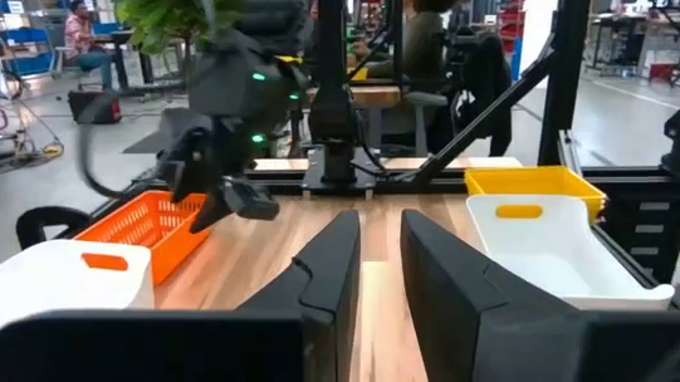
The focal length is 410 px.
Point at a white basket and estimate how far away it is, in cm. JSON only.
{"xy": [544, 245], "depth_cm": 52.5}
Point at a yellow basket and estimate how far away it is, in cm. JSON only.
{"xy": [528, 180], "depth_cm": 63.3}
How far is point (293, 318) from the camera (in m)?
0.036
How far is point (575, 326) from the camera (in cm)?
3.9
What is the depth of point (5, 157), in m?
3.678
